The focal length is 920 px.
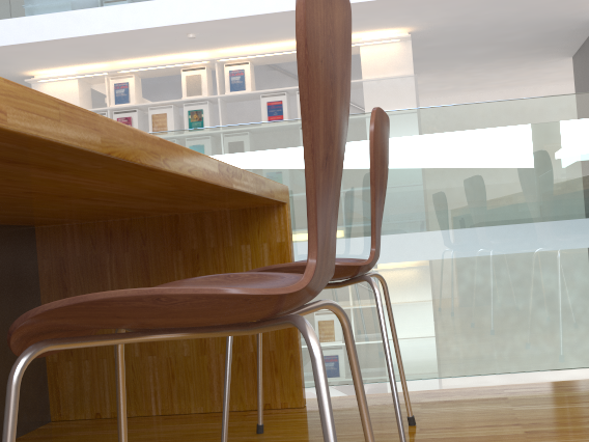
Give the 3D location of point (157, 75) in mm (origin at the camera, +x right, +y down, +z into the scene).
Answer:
(-1344, -1422, 9049)

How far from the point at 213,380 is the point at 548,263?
0.99 metres

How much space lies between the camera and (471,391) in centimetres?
253

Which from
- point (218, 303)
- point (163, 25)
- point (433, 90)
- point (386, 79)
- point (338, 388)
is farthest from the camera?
point (433, 90)

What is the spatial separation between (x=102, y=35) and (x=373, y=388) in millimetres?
5149

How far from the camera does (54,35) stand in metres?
7.67

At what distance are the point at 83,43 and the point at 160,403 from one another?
231 inches

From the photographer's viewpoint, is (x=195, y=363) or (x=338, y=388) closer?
(x=195, y=363)

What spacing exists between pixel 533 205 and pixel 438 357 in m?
0.50

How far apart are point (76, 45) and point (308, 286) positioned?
745 cm

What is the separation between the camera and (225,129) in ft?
8.68

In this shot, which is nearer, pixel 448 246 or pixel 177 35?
pixel 448 246

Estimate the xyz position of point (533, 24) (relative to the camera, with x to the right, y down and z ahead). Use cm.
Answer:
(221, -181, 858)

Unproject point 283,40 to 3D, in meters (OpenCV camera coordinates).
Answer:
(-0.10, -1.63, 8.41)

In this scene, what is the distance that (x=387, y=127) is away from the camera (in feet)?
6.21

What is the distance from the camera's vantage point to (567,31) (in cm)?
902

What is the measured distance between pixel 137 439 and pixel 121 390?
3.63 ft

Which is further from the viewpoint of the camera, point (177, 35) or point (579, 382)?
point (177, 35)

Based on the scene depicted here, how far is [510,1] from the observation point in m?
7.68

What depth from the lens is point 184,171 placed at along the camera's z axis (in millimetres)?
1451

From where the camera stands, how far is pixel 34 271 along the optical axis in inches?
101

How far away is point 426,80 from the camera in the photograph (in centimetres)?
1108

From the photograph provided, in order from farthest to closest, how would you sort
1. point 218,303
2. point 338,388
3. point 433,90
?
point 433,90 → point 338,388 → point 218,303
